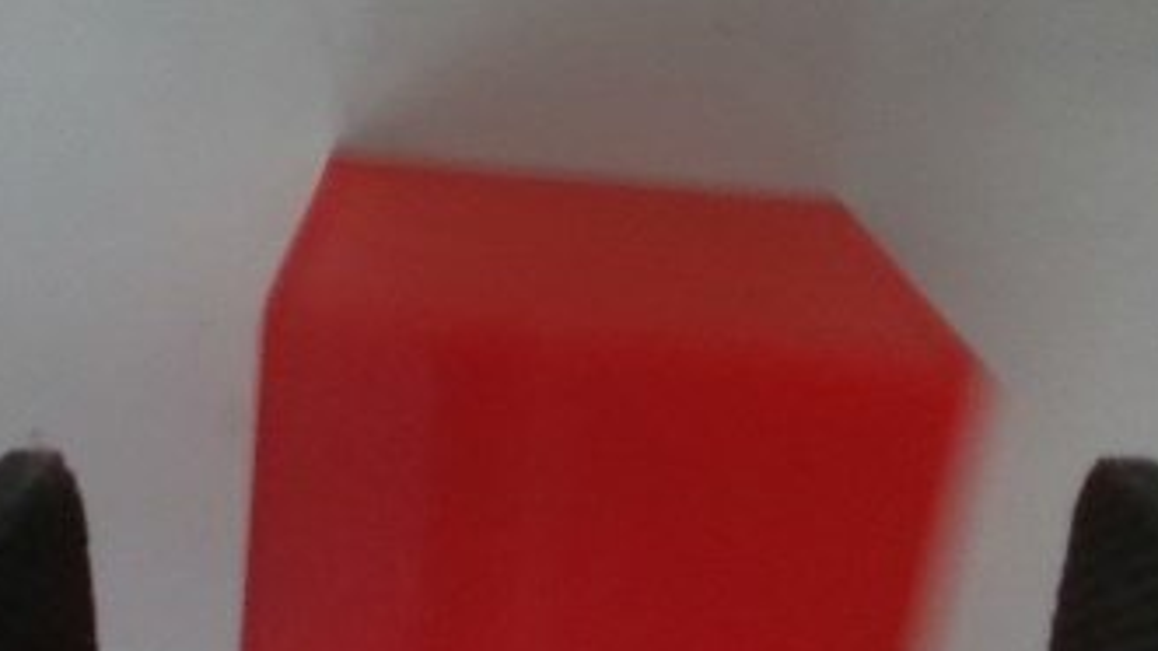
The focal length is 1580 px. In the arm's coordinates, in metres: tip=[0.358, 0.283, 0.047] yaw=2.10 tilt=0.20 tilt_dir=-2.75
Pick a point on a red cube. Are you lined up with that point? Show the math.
Red cube: pixel (606, 470)
Spot straight below the gripper: (553, 606)
Gap right in the picture ≈ 0.004 m
Gap up in the picture ≈ 0.011 m
Picture right, in the arm's axes = (cos(yaw), sin(yaw)) = (cos(2.10), sin(2.10)) = (-0.505, 0.863)
Picture up, in the arm's axes = (-sin(yaw), cos(yaw)) = (-0.863, -0.505)
Move = gap right × picture right + gap up × picture up = 0.004 × (-0.505, 0.863) + 0.011 × (-0.863, -0.505) = (-0.012, -0.002) m
Target = tip + move = (0.358, 0.283) + (-0.012, -0.002) = (0.346, 0.281) m
Distance to move = √((-0.012)² + (-0.002)²) = 0.012 m
Lined up (within 0.02 m)? 0.012 < 0.02, so yes
